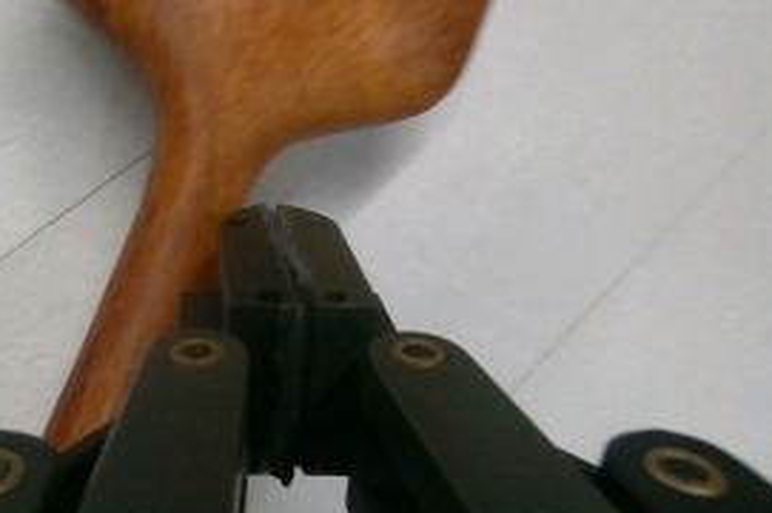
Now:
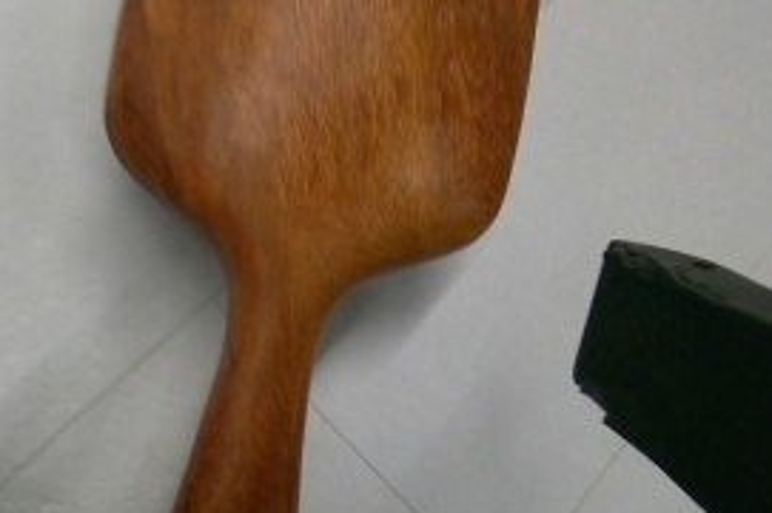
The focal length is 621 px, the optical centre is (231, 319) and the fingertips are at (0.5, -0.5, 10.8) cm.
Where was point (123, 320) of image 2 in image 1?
[47, 167]
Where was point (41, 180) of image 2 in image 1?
out of view
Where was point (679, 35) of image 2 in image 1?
out of view
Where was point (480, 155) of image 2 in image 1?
[445, 8]
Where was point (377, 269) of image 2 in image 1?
[320, 126]
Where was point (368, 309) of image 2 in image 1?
[312, 182]
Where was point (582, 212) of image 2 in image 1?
[551, 103]
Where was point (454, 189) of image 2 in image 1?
[412, 43]
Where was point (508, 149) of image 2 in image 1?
[479, 7]
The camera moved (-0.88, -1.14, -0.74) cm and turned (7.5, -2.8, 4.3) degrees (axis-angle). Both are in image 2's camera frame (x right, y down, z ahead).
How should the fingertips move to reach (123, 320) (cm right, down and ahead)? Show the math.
Match in image 1: (47, 167)
Lens distortion: small
With the camera's turn undone = (47, 167) rotated by (-7.5, 2.8, -4.3) degrees = (76, 265)
Shift in y = 265 − 320 = -55 px
Pixels from centre = 265 − 319 = -54 px
Depth = (focal length × move down − pixels from centre × move ahead) / shift = (621 × (-1.14) − (-54) × (-0.74)) / (-55) = (-707.94 − 39.96) / (-55) = -747.9 / (-55) = 13.6 cm
Right of the camera = (x − centre x) × depth / focal length = (123 − 231) × 13.6 / 621 = -2.4 cm
Down from the camera = (y − centre y) × depth / focal length = (320 − 319) × 13.6 / 621 = 0.0 cm
Offset = (right, down, depth) − fingertips = (-2.4, 0.0, 13.6) − (0.5, -0.5, 10.8) = (-2.9, 0.5, 2.8) cm
Between the fingers? no
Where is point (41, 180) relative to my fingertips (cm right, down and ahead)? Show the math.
Match in image 1: out of view, so can't triangulate
Depth ≈ 14.1 cm
Right of the camera = (x − centre x) × depth / focal length = (41 − 231) × 14.1 / 621 = -4.3 cm
Down from the camera = (y − centre y) × depth / focal length = (180 − 319) × 14.1 / 621 = -3.2 cm
Offset = (right, down, depth) − fingertips = (-4.3, -3.2, 14.1) − (0.5, -0.5, 10.8) = (-4.8, -2.7, 3.3) cm
Between the fingers? no
